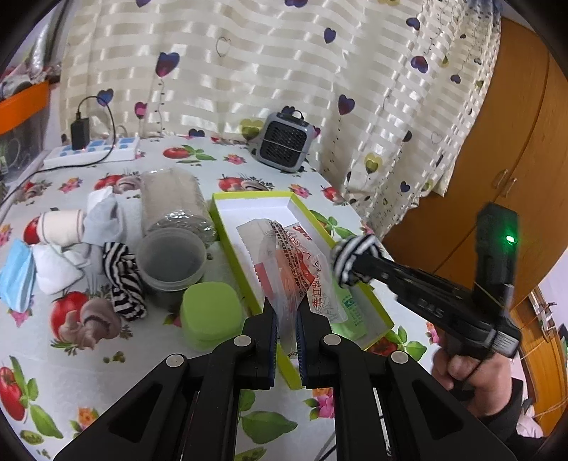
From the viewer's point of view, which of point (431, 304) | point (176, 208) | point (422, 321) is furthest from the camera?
point (422, 321)

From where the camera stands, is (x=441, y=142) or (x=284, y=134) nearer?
(x=284, y=134)

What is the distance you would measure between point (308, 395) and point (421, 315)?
143mm

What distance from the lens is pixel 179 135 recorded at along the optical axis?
49.9 cm

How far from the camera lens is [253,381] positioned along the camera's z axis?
0.065 m

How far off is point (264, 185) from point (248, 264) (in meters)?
0.223

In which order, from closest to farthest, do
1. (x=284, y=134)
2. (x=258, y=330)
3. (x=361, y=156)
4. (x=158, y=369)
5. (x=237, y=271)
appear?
1. (x=158, y=369)
2. (x=258, y=330)
3. (x=237, y=271)
4. (x=284, y=134)
5. (x=361, y=156)

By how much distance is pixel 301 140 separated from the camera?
465mm

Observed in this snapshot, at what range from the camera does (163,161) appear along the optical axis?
39.4 centimetres

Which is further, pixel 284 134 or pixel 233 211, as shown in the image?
pixel 284 134

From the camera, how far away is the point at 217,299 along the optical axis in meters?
0.170

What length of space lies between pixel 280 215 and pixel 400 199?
726 millimetres

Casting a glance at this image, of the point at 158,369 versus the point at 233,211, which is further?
the point at 233,211

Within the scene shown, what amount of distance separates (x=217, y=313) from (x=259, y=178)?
1.153 ft

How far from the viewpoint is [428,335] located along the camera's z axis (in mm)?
291

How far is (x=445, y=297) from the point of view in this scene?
0.118 m

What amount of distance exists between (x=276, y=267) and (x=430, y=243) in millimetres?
1031

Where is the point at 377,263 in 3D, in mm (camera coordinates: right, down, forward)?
(86, 21, 187)

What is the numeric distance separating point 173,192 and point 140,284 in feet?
0.376

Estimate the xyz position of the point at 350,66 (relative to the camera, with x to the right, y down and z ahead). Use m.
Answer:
(0.197, -0.510, 0.465)

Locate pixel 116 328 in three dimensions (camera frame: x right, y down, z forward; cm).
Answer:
(-17.0, 8.9, 16.2)

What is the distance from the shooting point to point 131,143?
364mm

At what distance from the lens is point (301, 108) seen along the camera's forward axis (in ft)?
1.824
